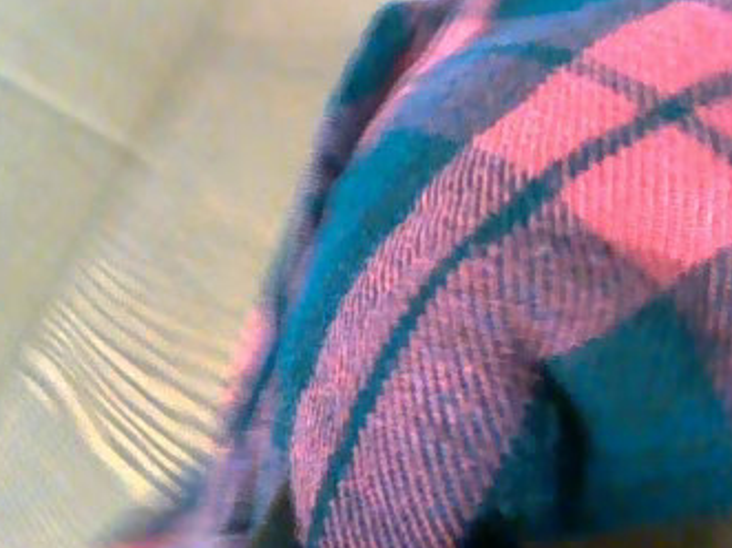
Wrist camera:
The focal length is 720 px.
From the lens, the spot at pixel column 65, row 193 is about 39.3cm away.
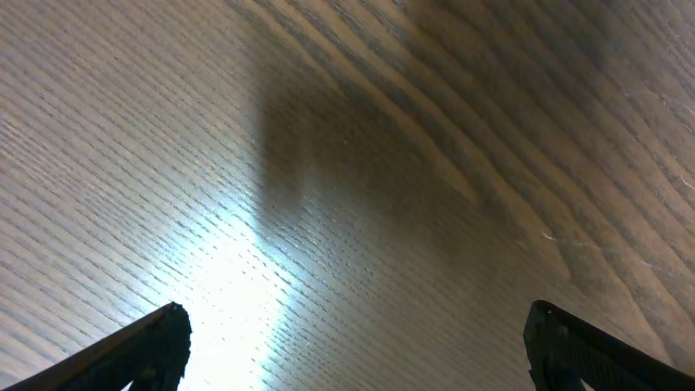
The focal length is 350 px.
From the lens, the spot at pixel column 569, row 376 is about 7.4cm away.
